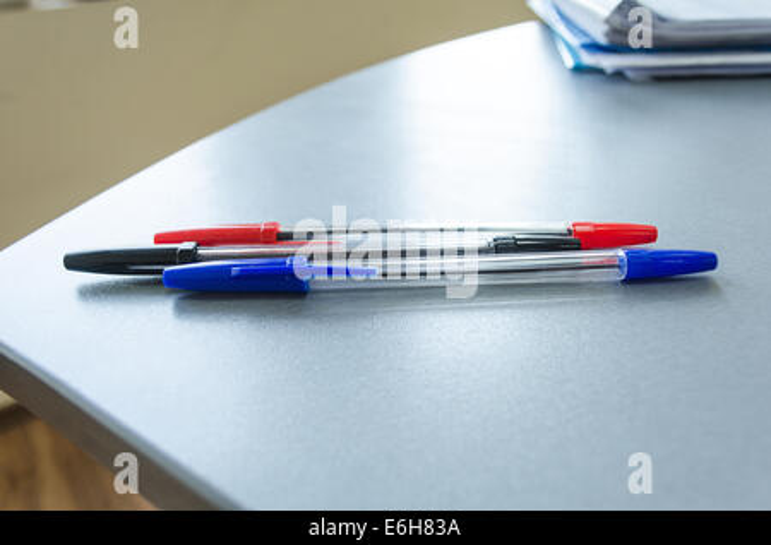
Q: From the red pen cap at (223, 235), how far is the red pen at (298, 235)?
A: 2.2cm
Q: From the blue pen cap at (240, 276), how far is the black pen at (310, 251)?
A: 2.3cm
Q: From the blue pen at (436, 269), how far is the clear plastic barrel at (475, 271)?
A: 1.1cm
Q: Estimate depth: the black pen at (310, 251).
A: 32.2cm
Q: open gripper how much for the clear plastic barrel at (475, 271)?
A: 0.7cm
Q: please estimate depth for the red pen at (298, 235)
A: 33.7cm
